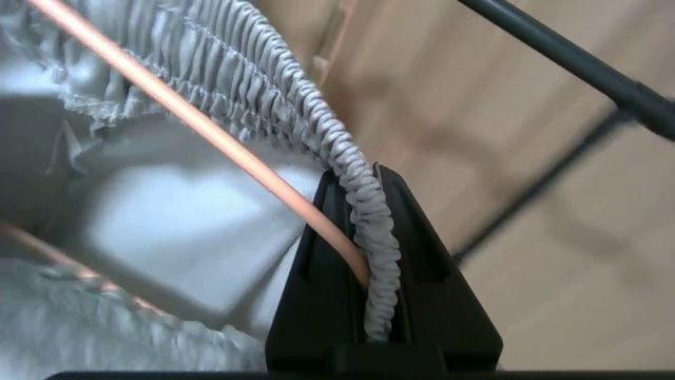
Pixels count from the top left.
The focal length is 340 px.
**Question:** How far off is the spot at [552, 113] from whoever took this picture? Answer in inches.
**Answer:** 23.1

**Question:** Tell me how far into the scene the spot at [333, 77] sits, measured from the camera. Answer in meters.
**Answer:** 0.647

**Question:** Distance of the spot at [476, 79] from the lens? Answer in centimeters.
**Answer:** 58.1

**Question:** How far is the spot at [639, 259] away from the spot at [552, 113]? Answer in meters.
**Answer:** 0.420

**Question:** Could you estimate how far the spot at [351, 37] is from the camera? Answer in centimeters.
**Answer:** 59.2

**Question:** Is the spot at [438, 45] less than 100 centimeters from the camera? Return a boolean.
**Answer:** True

